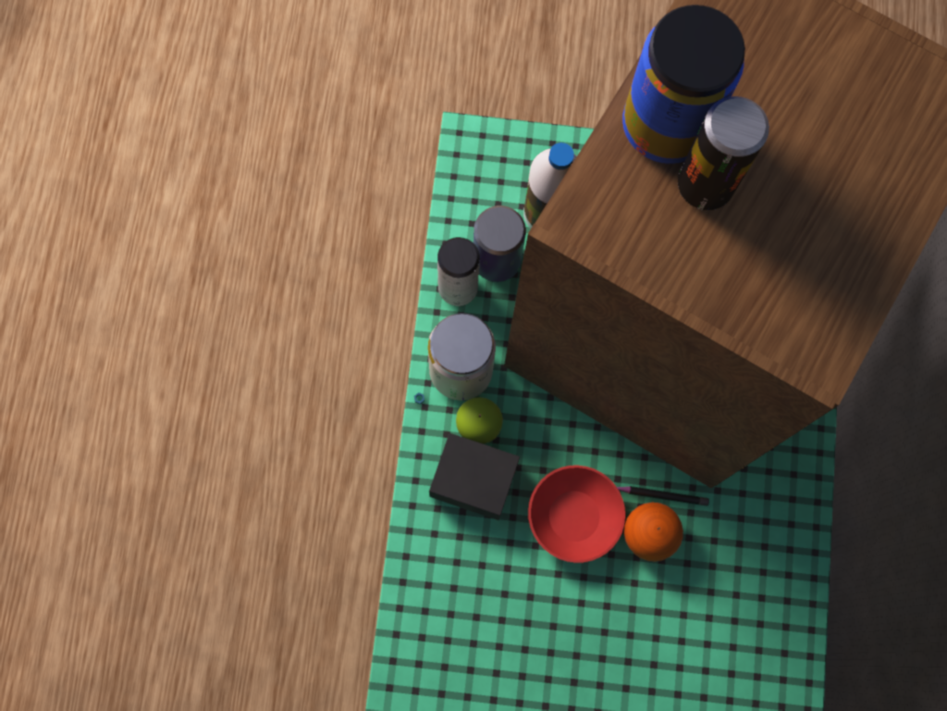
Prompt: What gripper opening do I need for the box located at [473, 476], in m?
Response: 0.09 m

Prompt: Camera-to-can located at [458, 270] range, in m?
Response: 1.52 m

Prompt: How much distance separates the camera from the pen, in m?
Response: 1.59 m

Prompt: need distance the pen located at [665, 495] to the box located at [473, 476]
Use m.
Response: 0.25 m

